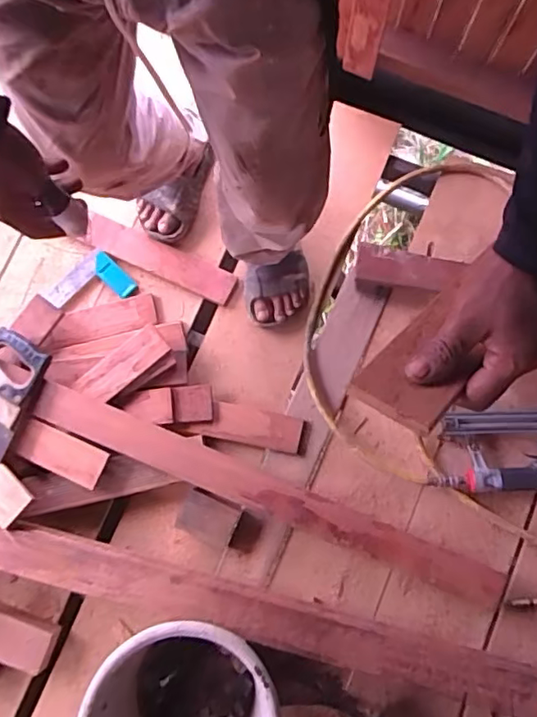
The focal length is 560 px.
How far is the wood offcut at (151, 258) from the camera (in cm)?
110.2
